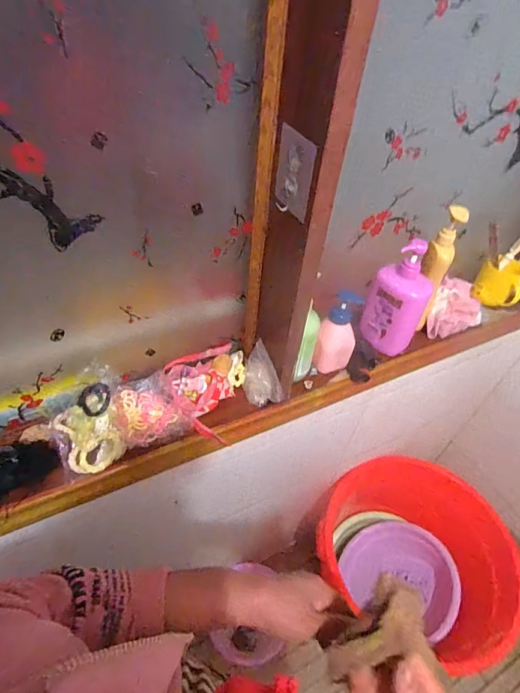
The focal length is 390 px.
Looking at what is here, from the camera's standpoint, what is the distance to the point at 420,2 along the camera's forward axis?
1.495ft

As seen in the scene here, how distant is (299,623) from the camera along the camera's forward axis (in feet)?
1.378

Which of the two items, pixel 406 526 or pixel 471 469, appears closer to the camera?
pixel 406 526

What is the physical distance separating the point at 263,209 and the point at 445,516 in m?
1.054

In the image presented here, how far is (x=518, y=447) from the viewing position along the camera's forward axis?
1237 millimetres

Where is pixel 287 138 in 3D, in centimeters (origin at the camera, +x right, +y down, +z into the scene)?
(3.1, -23.4, 44.4)

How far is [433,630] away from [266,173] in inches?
48.55

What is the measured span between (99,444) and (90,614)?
24.7 cm

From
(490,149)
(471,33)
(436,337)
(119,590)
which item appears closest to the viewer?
(119,590)

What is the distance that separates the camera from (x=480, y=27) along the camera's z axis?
0.511m

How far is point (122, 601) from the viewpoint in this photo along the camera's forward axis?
1.273 ft

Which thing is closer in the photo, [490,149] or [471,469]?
[490,149]

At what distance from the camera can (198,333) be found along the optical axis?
67.7cm

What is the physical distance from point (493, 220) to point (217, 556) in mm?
1071

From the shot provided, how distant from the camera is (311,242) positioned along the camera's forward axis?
1.508 feet

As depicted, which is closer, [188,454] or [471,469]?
[188,454]

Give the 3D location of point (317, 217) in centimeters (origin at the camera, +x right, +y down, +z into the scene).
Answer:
(6.4, -14.4, 43.8)

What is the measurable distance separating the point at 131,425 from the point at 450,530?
3.280 feet

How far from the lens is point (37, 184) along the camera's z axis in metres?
0.405

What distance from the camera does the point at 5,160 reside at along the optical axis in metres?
0.377

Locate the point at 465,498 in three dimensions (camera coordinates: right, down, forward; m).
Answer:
(0.576, 0.425, 1.105)

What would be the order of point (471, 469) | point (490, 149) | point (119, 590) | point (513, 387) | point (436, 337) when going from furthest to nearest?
point (471, 469) → point (513, 387) → point (436, 337) → point (490, 149) → point (119, 590)

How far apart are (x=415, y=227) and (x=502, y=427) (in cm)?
89.2
